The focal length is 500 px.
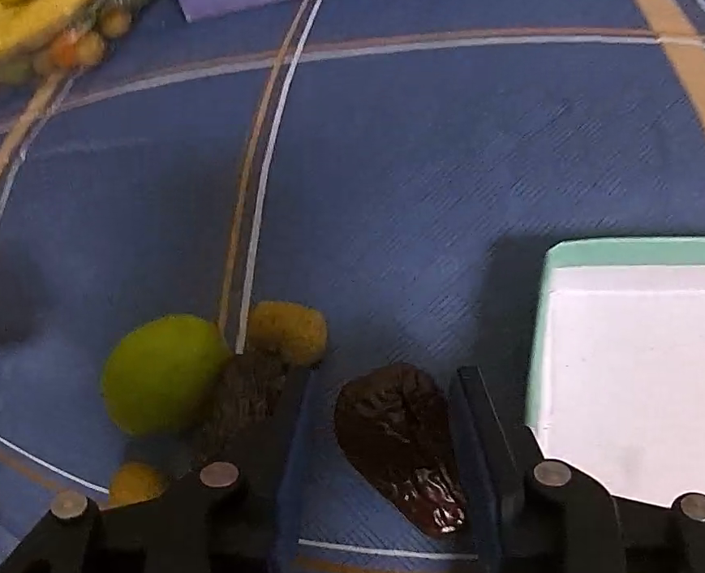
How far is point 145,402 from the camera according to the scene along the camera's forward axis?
15.4cm

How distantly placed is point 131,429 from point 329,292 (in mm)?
89

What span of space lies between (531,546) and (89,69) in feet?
1.293

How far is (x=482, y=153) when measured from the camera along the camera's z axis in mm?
191

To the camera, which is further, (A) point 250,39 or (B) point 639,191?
(A) point 250,39

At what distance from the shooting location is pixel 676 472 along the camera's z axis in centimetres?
12.5

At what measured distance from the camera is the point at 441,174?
192mm

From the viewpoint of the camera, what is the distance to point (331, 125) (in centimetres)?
21.8

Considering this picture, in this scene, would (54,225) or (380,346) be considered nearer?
(380,346)

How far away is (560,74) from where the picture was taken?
19.9 centimetres

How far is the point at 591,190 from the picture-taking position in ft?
0.561

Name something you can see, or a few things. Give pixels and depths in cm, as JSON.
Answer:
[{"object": "dark wrinkled fruit", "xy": [404, 447], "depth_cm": 13.4}, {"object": "yellow-brown fruit", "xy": [289, 331], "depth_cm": 16.3}, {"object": "spiky brown fruit", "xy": [241, 399], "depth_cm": 14.8}, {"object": "green pear-like fruit", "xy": [161, 372], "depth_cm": 15.5}]

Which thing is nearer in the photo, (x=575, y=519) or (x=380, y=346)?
(x=575, y=519)

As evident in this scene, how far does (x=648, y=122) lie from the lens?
175mm

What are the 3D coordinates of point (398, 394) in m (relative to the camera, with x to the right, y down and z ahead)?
(0.013, 0.031, 0.138)

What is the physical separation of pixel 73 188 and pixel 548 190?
0.819ft

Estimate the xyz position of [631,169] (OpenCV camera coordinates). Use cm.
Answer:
(10.9, -4.5, 16.9)

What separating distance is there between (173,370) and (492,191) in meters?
0.133
